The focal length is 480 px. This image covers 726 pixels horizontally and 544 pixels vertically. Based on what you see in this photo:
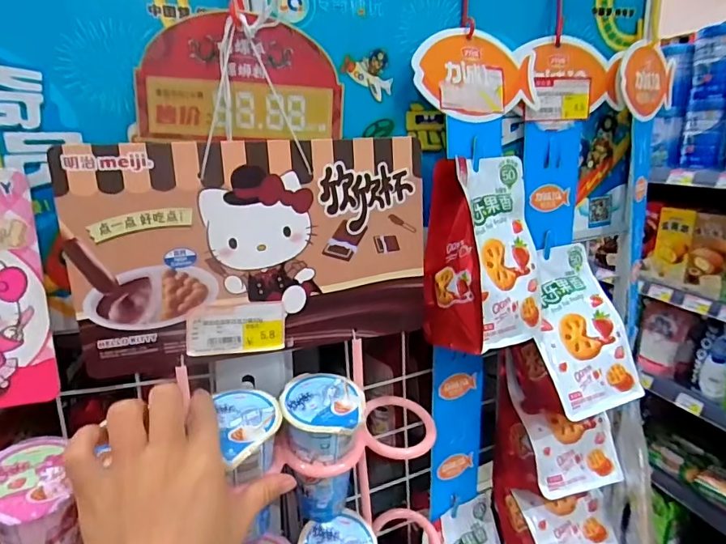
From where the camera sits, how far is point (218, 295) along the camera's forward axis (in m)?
0.339

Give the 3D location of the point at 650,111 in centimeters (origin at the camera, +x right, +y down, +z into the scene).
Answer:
(28.8, -16.1, 47.7)

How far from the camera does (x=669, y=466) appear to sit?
1.469 meters

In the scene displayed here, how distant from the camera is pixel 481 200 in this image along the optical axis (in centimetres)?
40.2

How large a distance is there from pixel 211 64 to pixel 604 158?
38.8cm

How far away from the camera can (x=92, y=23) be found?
0.300 meters

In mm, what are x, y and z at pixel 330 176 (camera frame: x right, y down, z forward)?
(-23, -70, 349)

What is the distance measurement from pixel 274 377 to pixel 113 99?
0.231 metres

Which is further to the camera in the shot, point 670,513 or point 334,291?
point 670,513

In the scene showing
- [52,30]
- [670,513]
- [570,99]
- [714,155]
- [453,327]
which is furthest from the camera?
[670,513]

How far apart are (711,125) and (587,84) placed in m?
1.094

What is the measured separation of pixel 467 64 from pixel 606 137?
19.3 cm

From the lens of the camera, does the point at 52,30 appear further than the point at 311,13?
No

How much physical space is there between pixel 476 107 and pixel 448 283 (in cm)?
14.7

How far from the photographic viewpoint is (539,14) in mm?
433

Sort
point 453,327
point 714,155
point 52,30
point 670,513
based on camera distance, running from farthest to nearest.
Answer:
point 670,513 → point 714,155 → point 453,327 → point 52,30

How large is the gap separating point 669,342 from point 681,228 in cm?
34.7

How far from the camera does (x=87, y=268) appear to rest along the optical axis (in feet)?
1.012

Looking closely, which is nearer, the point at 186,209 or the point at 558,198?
the point at 186,209

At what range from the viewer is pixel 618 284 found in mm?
535

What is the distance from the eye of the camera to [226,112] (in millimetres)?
320

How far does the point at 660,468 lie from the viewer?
1.488 m

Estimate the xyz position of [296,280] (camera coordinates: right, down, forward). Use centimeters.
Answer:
(-4.9, 0.6, 35.5)
